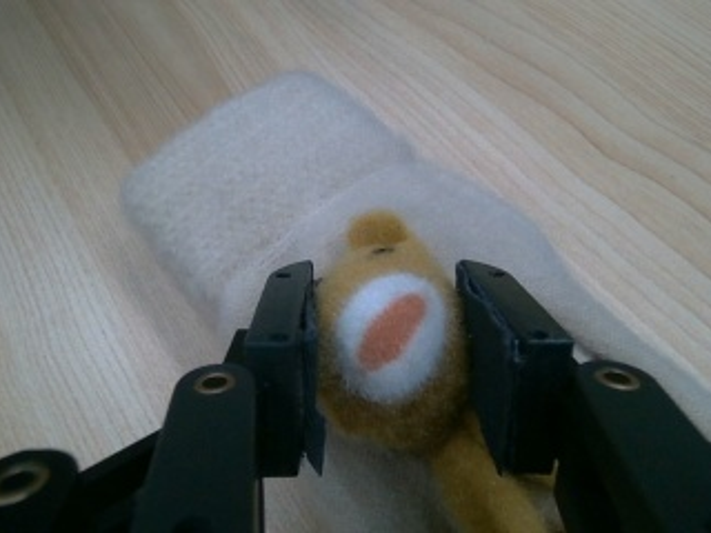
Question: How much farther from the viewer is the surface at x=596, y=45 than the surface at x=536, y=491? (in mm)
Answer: About 122 millimeters.

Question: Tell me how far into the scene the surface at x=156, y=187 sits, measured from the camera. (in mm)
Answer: 152 millimeters.

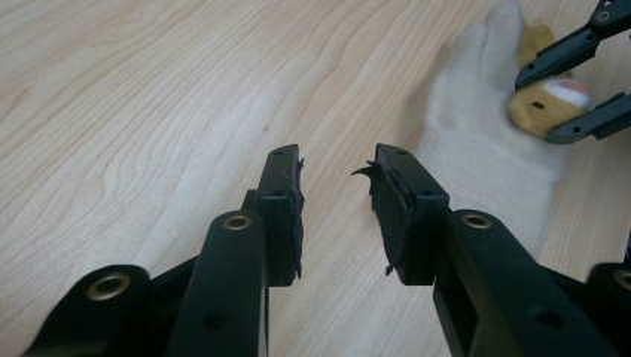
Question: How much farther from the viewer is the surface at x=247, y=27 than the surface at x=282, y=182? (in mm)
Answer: About 142 millimeters.

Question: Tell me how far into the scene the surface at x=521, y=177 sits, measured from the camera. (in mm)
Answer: 176 millimeters.

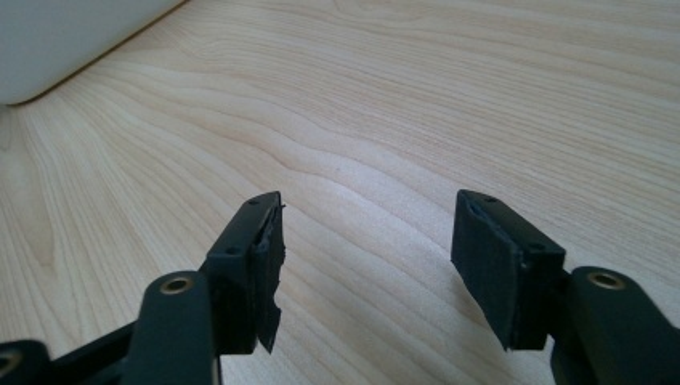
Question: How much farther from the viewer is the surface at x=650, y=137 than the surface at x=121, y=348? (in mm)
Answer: About 66 millimeters.

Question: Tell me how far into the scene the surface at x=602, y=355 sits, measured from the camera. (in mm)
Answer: 49 millimeters.

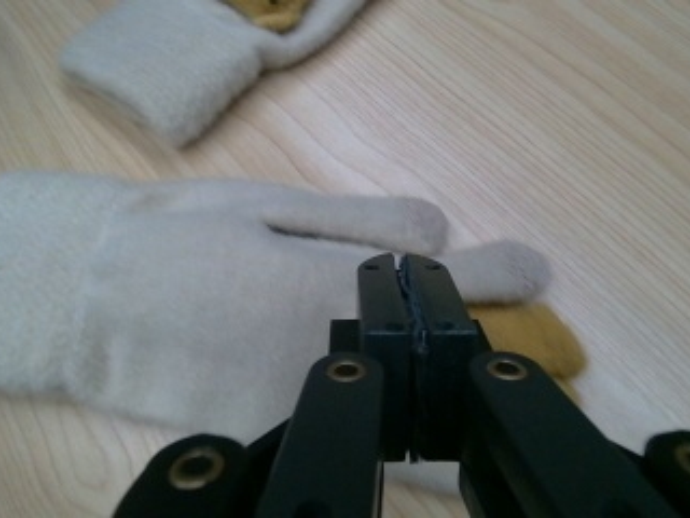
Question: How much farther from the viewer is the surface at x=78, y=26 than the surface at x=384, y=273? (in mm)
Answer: About 121 millimeters.

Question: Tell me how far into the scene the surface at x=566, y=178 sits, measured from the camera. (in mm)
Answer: 175 millimeters.

